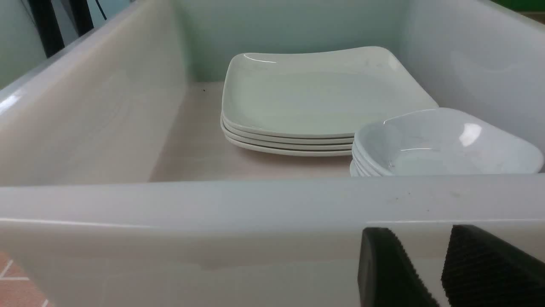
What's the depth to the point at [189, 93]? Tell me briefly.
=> Along the camera's viewing axis, the point at [189, 93] is 56.2 centimetres out.
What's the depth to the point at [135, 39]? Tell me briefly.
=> Along the camera's viewing axis, the point at [135, 39] is 39.0 centimetres out.
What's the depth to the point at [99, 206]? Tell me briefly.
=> Along the camera's viewing axis, the point at [99, 206] is 14.6 centimetres out.
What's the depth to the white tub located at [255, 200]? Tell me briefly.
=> Along the camera's viewing axis, the white tub located at [255, 200] is 14.5 centimetres out.
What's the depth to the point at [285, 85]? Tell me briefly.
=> Along the camera's viewing axis, the point at [285, 85] is 53.0 centimetres out.
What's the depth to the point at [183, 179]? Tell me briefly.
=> Along the camera's viewing axis, the point at [183, 179] is 40.0 centimetres out.
